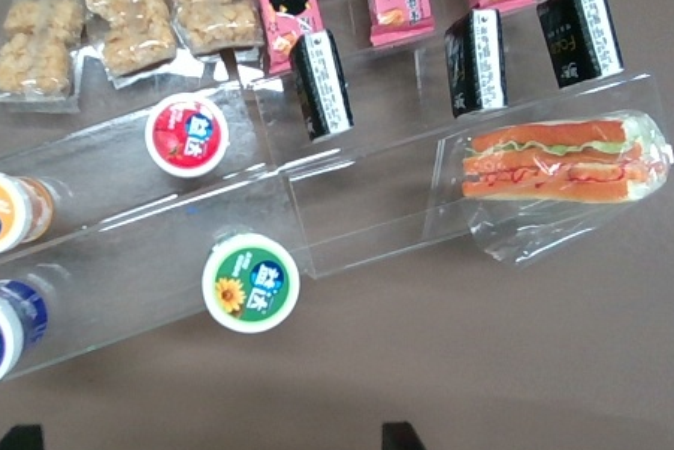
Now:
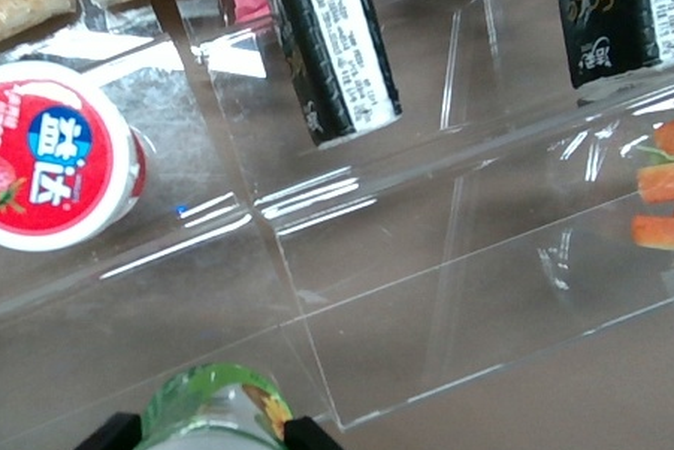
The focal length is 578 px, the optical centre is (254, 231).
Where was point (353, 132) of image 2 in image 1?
[329, 133]
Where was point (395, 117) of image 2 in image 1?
[350, 127]
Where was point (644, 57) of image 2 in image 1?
[476, 105]
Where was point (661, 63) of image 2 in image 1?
[483, 108]
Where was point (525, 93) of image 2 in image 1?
[443, 119]
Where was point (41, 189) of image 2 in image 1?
[189, 148]
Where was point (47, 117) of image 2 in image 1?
[194, 117]
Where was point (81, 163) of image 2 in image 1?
[207, 138]
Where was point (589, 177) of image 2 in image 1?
hidden
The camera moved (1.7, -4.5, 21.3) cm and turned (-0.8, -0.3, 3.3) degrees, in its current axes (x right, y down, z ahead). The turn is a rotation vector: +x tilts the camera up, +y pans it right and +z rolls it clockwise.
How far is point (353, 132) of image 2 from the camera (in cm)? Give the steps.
Match in image 1: (329, 133)
Lens distortion: small
With the camera's turn undone = (329, 133) rotated by (0.8, 0.3, -3.3) degrees = (326, 120)
Parallax in x = 326 - 353 = -27 px
Pixels from centre = 326 - 254 = 72 px
Depth = (focal length · move right - pixels from centre · move ahead) / parallax = (578 · 1.7 - 72 · 21.3) / (-27) = (982.6 - 1533.6) / (-27) = -551 / (-27) = 20.4 cm
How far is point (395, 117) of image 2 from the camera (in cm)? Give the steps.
Match in image 1: (350, 127)
Lens distortion: small
With the camera's turn undone = (350, 127) rotated by (0.8, 0.3, -3.3) degrees = (347, 113)
Parallax in x = 347 - 395 = -48 px
Pixels from centre = 347 - 254 = 93 px
Depth = (focal length · move right - pixels from centre · move ahead) / parallax = (578 · 1.7 - 93 · 21.3) / (-48) = (982.6 - 1980.9) / (-48) = -998.3 / (-48) = 20.8 cm
